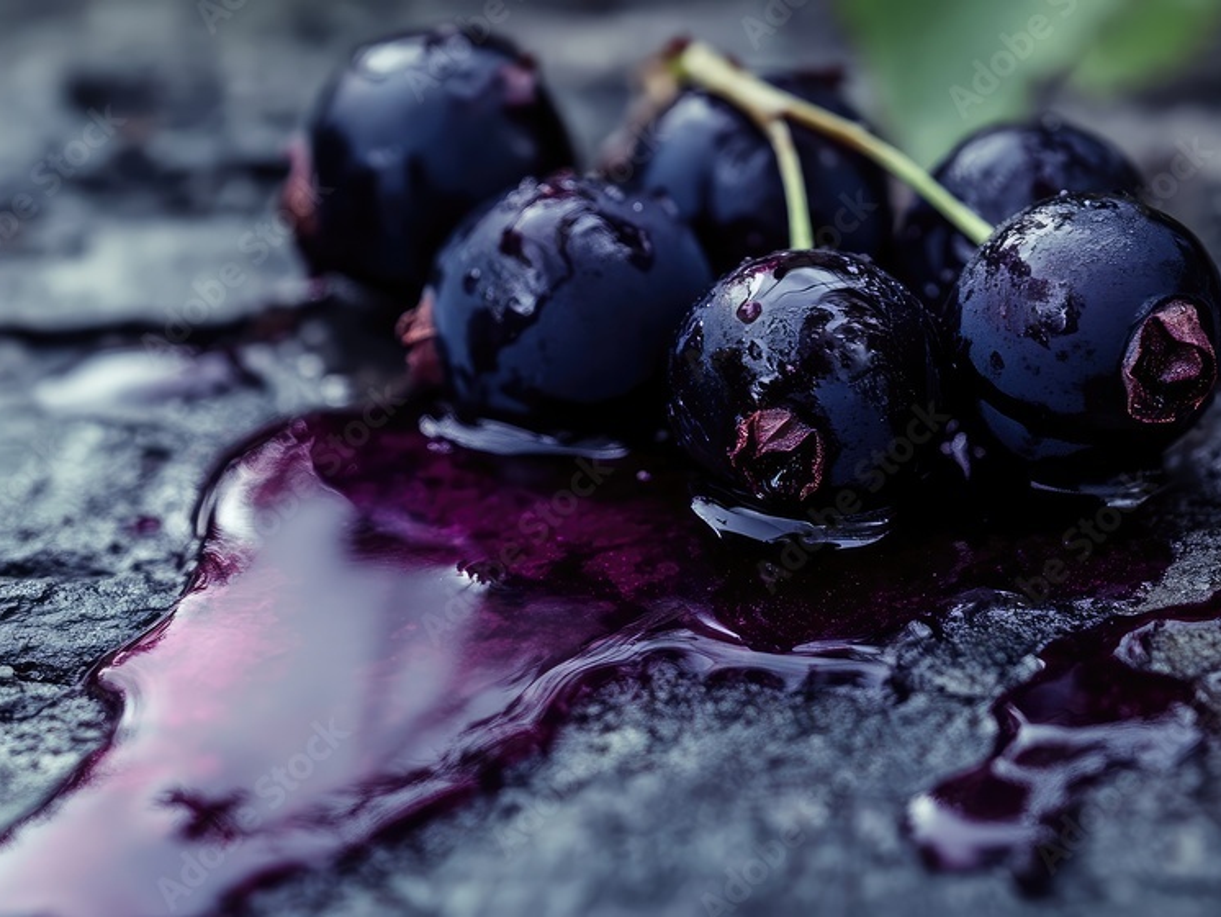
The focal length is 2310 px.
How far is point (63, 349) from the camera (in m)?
0.103
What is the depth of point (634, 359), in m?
0.090
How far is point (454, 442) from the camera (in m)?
0.094
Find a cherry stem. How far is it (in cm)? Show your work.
Position in the image: (824, 123)
Edge pixels: (673, 54), (991, 231)
Span in pixels = √((991 - 673)² + (231 - 54)²) = 364 px
Actual span ≈ 1.5 cm
Depth = focal length · actual span / span in pixels = 2310 · 1.5 / 364 = 9.5 cm
